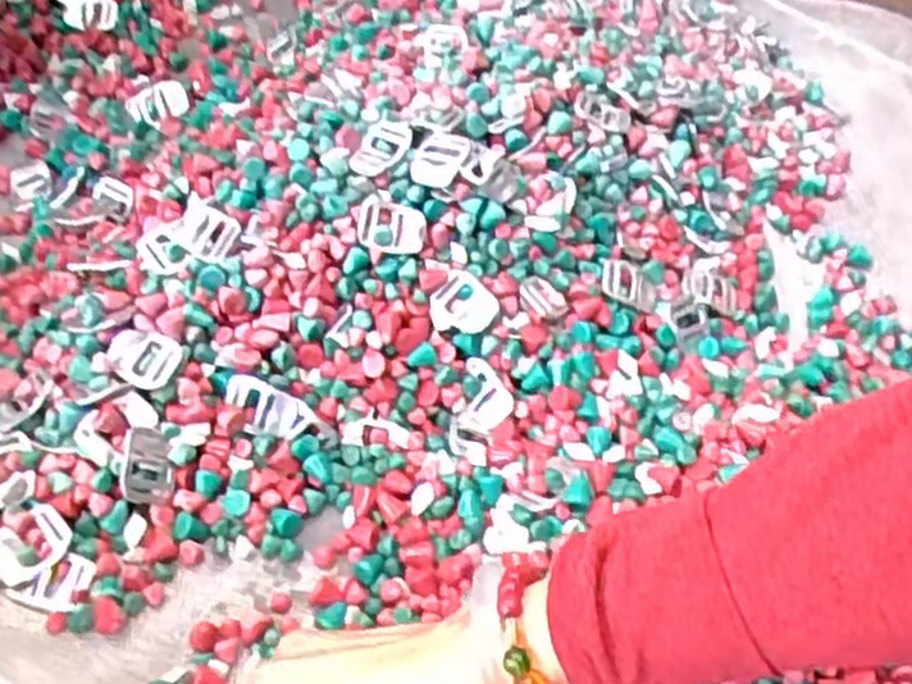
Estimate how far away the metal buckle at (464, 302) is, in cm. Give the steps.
Edges: (429, 305), (499, 305)
Real span ~ 4.1 cm
Apparent span = 499 - 429 = 70 px
Focal length ~ 950 px
Depth = focal length * real span / apparent span = 950 * 4.1 / 70 = 55.6 cm
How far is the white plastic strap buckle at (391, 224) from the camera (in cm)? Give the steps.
Edges: (356, 224), (426, 224)
Real span ~ 4.1 cm
Apparent span = 426 - 356 = 70 px
Depth = focal length * real span / apparent span = 950 * 4.1 / 70 = 55.6 cm
